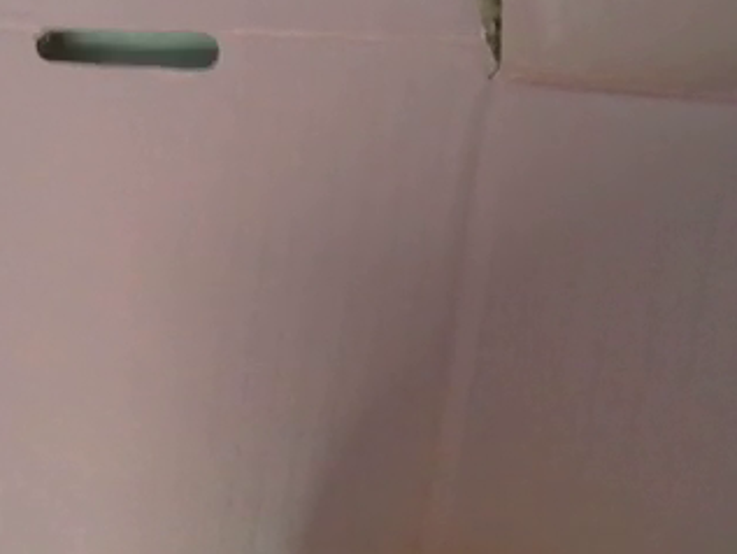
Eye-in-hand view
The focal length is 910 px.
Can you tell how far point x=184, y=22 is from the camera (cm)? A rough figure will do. 10 cm
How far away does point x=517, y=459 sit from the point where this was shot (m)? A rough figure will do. 0.09 m
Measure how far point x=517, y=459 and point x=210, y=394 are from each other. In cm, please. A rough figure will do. 3 cm
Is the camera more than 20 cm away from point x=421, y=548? no
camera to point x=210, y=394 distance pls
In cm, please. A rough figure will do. 10 cm
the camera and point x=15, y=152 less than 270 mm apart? yes
